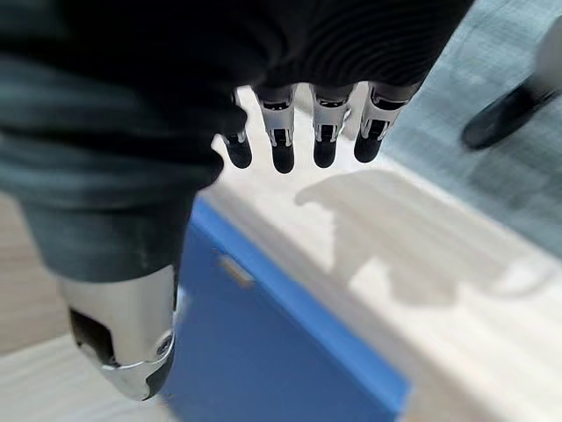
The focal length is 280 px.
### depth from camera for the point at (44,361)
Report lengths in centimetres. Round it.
Its depth is about 29 centimetres.

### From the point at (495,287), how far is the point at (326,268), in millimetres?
That's roughly 129 millimetres.

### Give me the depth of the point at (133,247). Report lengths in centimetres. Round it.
About 6 centimetres from the camera.

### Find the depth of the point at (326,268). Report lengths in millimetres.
It's 270 millimetres away.

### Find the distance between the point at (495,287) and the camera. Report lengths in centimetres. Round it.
Roughly 20 centimetres from the viewpoint.

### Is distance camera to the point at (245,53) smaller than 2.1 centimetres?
no

